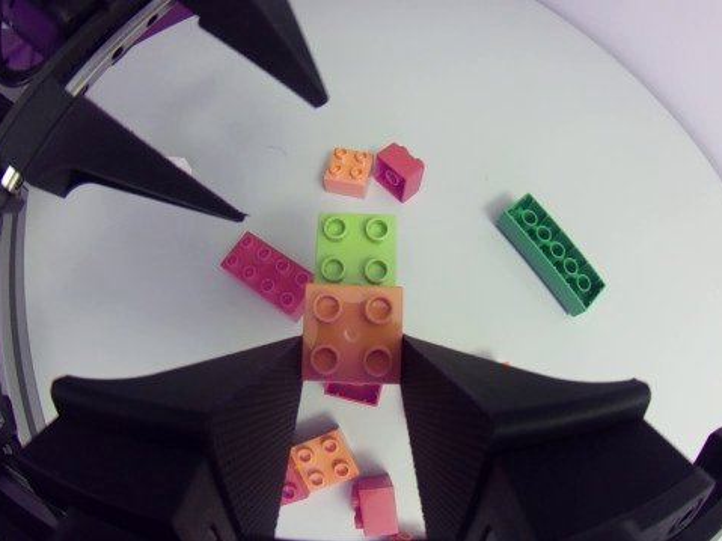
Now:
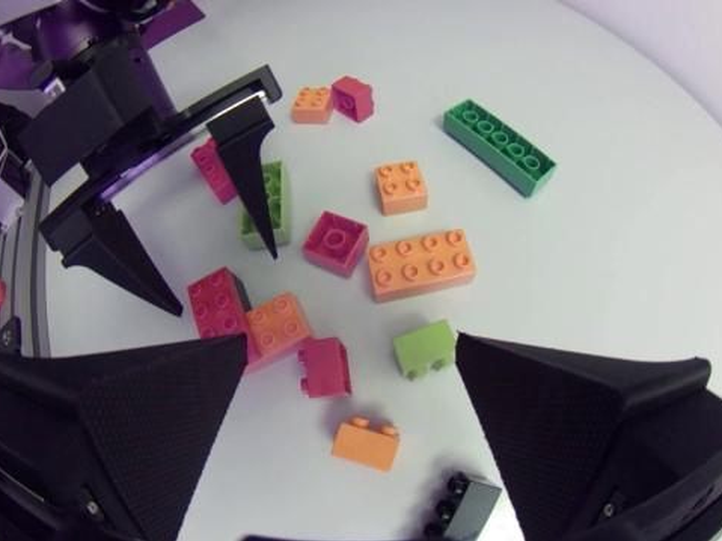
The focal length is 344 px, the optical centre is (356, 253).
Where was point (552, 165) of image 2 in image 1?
[602, 286]
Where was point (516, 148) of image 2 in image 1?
[571, 264]
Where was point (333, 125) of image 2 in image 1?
[372, 201]
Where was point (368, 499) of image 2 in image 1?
out of view
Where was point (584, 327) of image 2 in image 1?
hidden
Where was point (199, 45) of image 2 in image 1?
[200, 48]
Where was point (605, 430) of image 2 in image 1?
on the gripper
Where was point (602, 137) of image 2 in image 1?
[639, 234]
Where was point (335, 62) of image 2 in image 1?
[368, 103]
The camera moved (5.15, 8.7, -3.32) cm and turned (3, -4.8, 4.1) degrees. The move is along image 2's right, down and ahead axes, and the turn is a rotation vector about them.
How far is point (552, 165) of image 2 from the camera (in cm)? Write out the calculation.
Same point in image 1: (602, 286)
Lens distortion: too large to triangulate
Depth by eye ≈ 22.3 cm
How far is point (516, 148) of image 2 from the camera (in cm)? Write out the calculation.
Same point in image 1: (571, 264)
Lens distortion: too large to triangulate
Depth by eye ≈ 23.6 cm
